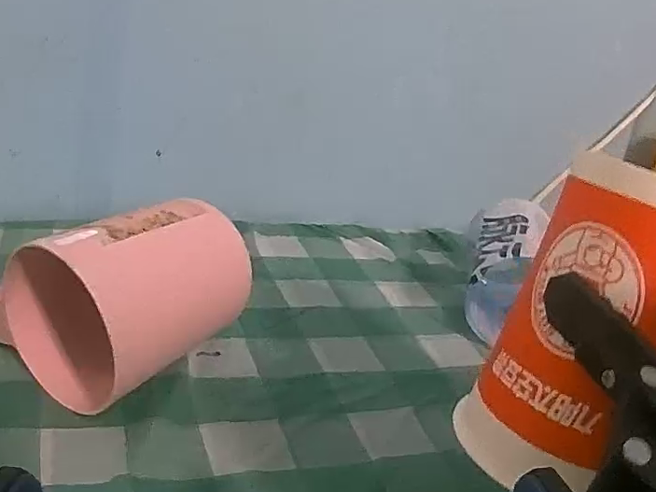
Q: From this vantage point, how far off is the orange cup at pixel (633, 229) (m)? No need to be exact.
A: About 0.14 metres.
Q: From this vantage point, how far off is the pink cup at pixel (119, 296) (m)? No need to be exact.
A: About 0.20 metres.
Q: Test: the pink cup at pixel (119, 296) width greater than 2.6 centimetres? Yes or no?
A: Yes.
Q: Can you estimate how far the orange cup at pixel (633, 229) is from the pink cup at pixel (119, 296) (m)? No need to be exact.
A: About 0.17 metres.
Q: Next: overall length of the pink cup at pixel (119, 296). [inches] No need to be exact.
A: About 4 inches.
